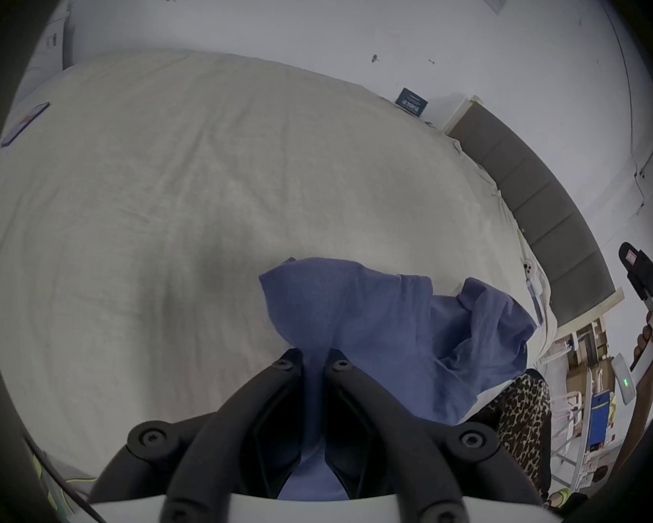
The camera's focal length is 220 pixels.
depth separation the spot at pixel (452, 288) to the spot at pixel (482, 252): 0.12 m.
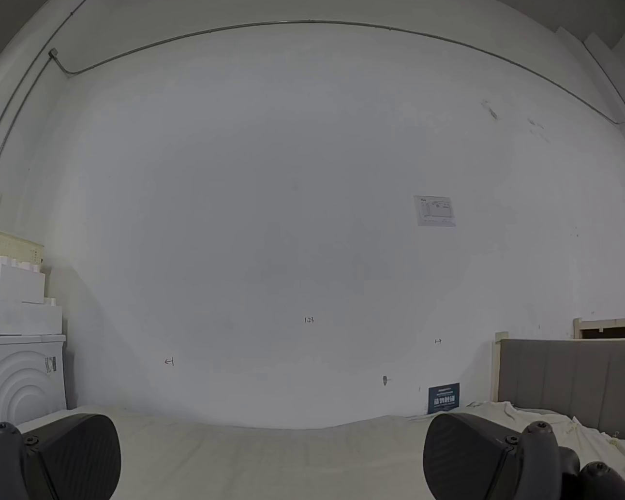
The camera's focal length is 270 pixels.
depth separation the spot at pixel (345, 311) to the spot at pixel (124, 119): 0.22 m.
